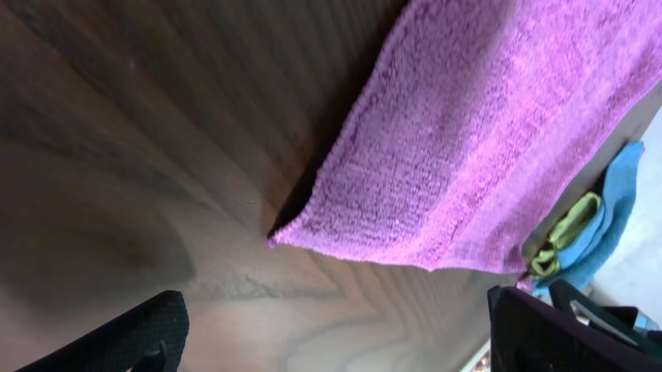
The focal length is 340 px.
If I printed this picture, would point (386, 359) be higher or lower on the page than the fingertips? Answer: lower
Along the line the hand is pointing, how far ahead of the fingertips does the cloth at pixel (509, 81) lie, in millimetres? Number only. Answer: 85
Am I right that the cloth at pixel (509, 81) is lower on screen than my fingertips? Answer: no
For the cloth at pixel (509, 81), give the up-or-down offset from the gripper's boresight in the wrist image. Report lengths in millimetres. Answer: 49 up
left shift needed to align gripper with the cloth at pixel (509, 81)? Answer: no
